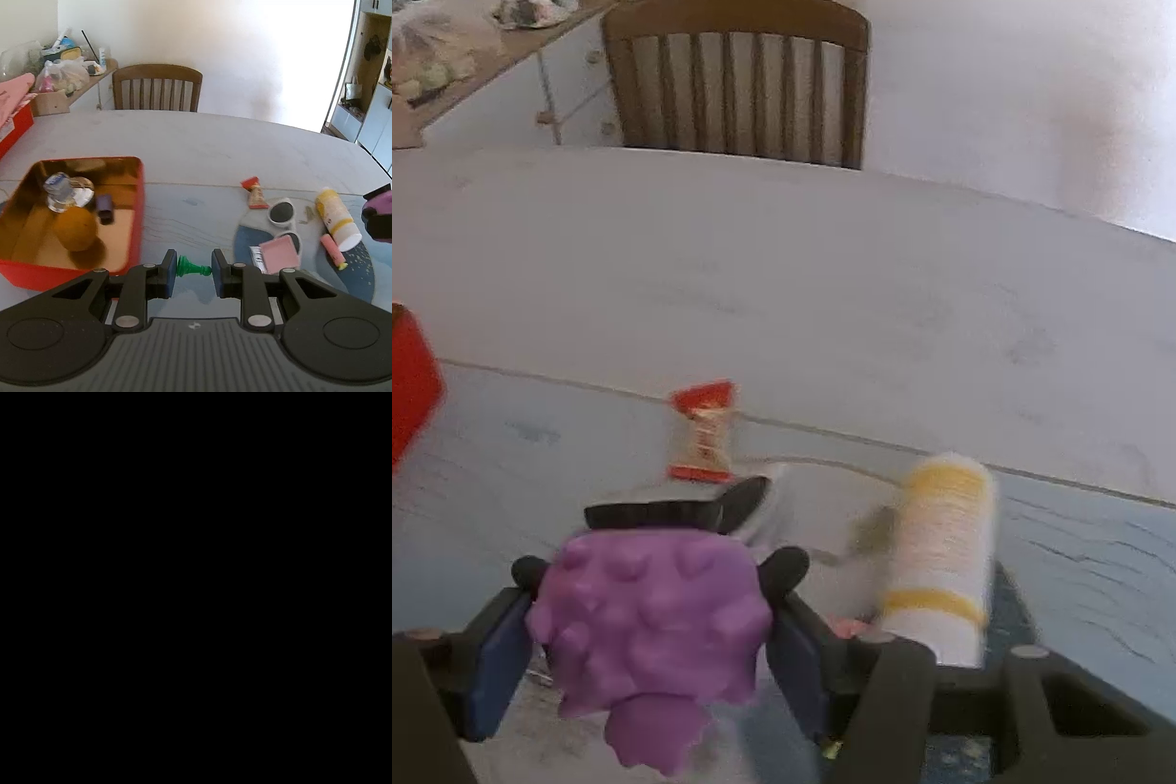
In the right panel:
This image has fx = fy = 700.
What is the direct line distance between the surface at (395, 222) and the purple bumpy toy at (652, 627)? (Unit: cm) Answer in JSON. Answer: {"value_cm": 60.1}
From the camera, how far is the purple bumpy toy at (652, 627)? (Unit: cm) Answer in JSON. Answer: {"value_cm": 11.4}
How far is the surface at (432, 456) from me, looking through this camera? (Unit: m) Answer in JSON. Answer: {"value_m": 0.373}
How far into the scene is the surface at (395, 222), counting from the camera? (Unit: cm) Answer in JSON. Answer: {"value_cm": 57.4}
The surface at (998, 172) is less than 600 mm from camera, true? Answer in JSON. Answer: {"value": false}
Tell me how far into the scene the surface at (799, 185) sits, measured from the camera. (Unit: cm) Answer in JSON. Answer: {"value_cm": 58.1}
